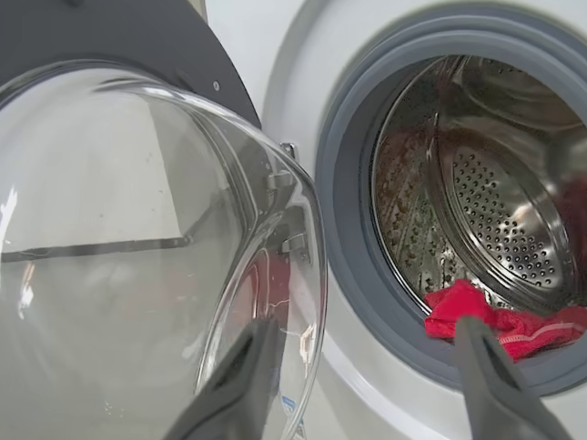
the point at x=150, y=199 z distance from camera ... 11.0in.
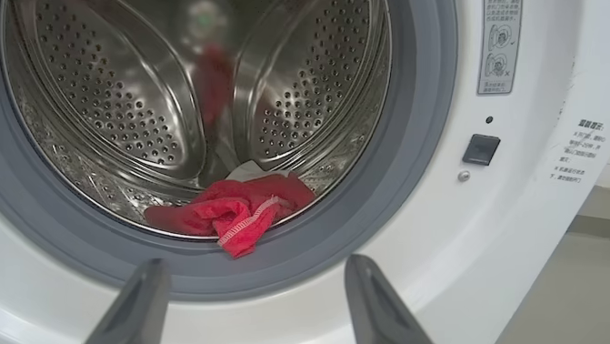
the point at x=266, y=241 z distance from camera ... 16.0in.
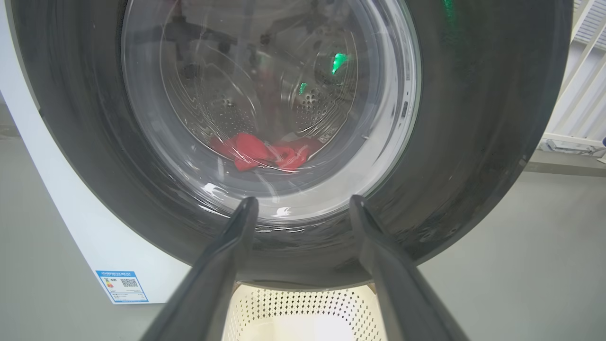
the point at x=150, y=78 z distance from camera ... 11.0in.
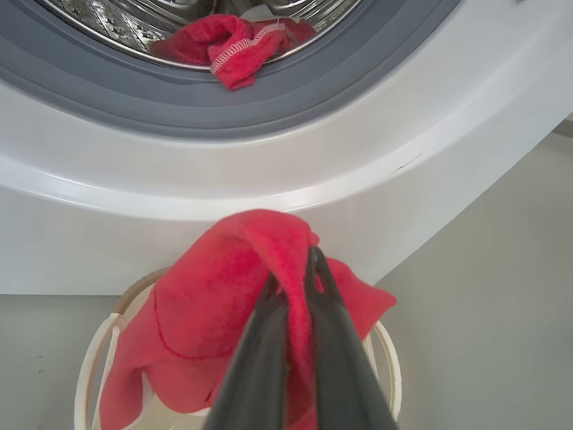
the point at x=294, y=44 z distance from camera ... 9.8in.
